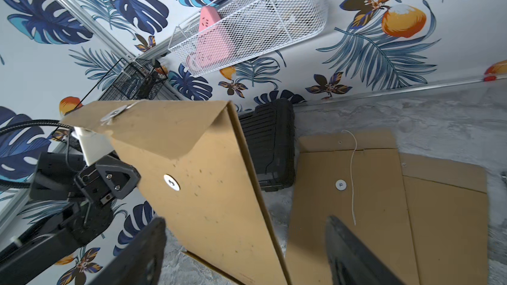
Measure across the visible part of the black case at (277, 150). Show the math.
Physical size: about 27.7 cm
Opposite edges: (263, 104), (288, 186)
Size in the image = sqrt((288 - 263)^2 + (186 - 104)^2) = 86 px
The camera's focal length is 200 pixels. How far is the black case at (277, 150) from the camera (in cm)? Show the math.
Depth = focal length * physical size / size in the image = 200 * 27.7 / 86 = 64.4 cm
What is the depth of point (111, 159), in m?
0.330
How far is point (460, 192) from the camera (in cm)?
37.5
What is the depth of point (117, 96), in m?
0.771
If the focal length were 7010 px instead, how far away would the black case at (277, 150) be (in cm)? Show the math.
Depth = focal length * physical size / size in the image = 7010 * 27.7 / 86 = 2257.9 cm
